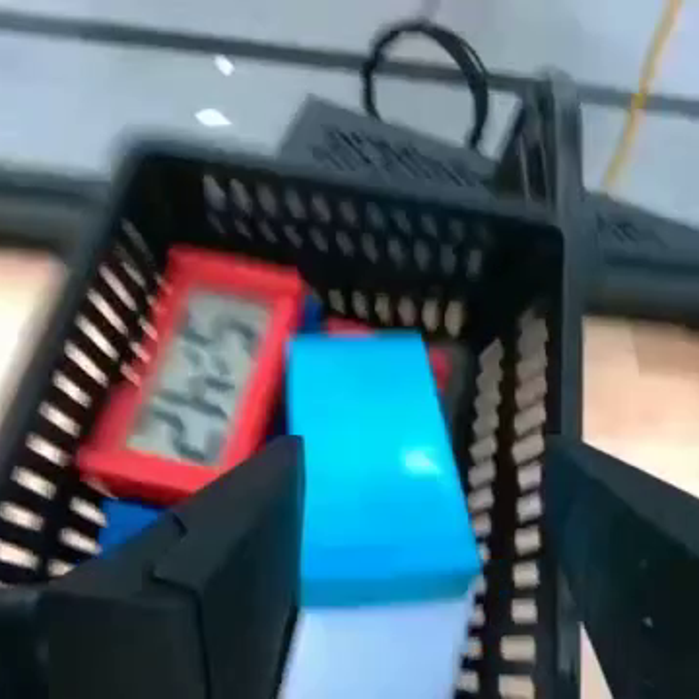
<question>When passing the red digital clock over to the blue block at (387, 523), does the object travel leftward in the photo?</question>
<answer>no</answer>
<question>If the frame were rotated by two half-turns, where would the blue block at (387, 523) sit relative to the red digital clock, right or left?</question>
<answer>right</answer>
